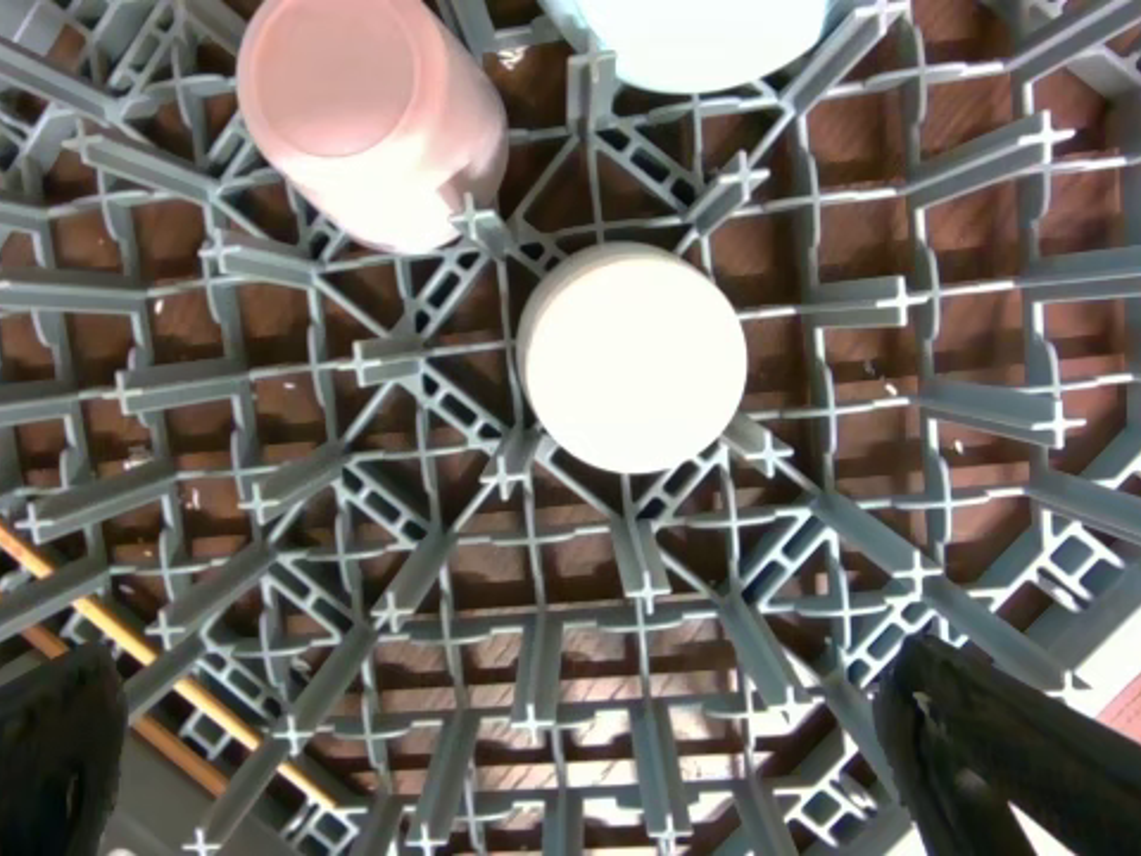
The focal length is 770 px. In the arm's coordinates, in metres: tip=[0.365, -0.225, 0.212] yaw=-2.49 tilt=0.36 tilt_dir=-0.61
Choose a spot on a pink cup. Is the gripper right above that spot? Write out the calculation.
Pink cup: pixel (367, 96)
Going straight down, the gripper lands at: (552, 469)
Error right in the picture ≈ -0.045 m
Error up in the picture ≈ 0.108 m
Picture right, in the arm's axes = (cos(yaw), sin(yaw)) = (cos(-2.49), sin(-2.49)) = (-0.795, -0.606)
Picture up, in the arm's axes = (-sin(yaw), cos(yaw)) = (0.606, -0.795)
Move = error right × picture right + error up × picture up = -0.045 × (-0.795, -0.606) + 0.108 × (0.606, -0.795) = (0.101, -0.059) m
Goal = tip + move = (0.365, -0.225) + (0.101, -0.059) = (0.466, -0.284) m
Distance to move = √(0.101² + (-0.059)²) = 0.117 m
Lined up (within 0.02 m)? 0.117 ≥ 0.02, so no
